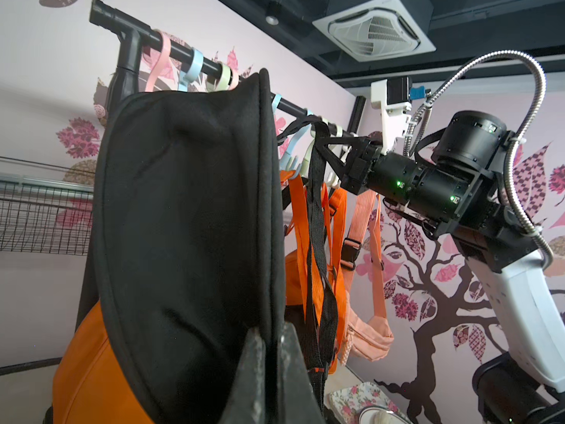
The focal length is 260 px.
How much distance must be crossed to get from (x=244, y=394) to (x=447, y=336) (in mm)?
970

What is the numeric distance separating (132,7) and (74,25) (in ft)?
0.42

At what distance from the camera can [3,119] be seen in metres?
0.48

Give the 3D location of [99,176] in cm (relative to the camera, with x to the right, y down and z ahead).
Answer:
(-7.4, -1.4, 9.9)

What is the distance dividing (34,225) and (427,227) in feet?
2.57

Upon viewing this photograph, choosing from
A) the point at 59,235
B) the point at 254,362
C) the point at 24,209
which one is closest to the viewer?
the point at 254,362

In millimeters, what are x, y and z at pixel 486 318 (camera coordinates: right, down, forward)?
(567, 276, 775)

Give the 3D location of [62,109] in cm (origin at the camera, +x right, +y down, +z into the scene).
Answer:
(-49.2, -21.4, 53.0)

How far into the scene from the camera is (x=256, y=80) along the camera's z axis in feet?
0.33

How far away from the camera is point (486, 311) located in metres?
0.78

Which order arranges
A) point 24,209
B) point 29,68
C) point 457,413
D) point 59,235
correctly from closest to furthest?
point 29,68 → point 24,209 → point 59,235 → point 457,413

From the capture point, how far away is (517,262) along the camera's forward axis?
321 mm

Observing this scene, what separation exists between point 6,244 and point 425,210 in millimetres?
824

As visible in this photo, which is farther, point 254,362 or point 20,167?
point 20,167

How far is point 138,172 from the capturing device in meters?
0.10

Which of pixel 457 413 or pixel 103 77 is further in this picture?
pixel 457 413

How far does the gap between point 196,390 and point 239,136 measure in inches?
3.76

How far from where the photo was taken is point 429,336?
0.87 metres

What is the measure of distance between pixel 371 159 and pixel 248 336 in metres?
0.29

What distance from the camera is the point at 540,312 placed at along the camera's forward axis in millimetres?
337

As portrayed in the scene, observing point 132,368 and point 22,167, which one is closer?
point 132,368

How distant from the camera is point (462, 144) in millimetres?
301

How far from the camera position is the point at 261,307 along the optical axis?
87 millimetres
